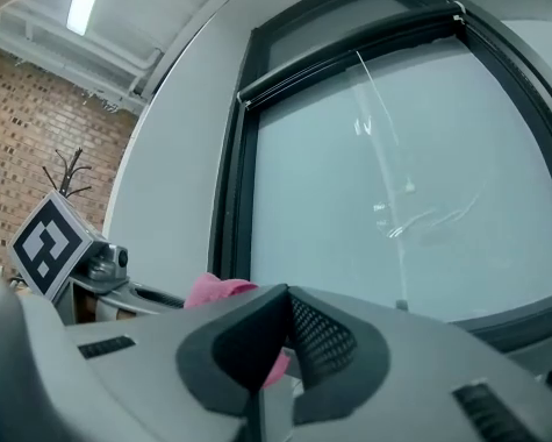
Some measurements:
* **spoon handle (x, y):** Spoon handle not visible.
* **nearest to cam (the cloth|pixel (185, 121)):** The cloth.
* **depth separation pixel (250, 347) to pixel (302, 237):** 34.9 cm.
